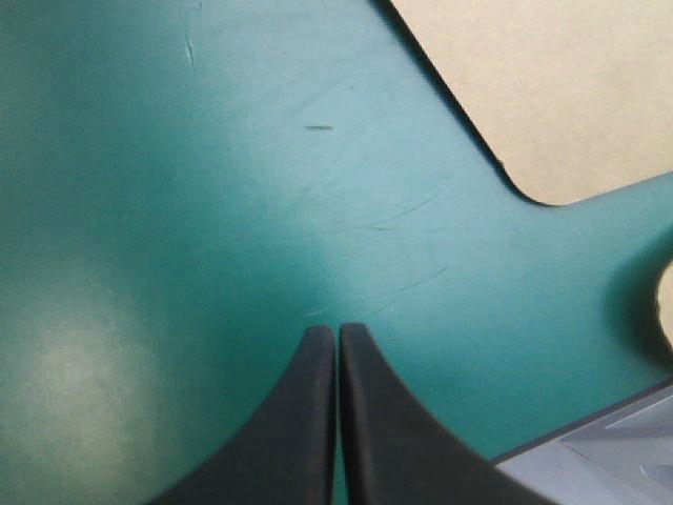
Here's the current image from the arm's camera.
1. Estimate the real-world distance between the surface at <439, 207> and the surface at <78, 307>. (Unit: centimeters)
Looks like 12.7 cm.
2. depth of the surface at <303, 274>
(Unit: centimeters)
That's 18.0 cm.
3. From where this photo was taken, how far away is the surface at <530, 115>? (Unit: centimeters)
I'd say 18.9 cm.
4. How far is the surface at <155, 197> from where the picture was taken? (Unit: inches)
7.0 in, roughly.
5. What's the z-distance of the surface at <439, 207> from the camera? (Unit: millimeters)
It's about 185 mm away.
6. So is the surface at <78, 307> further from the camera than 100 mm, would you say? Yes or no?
Yes.
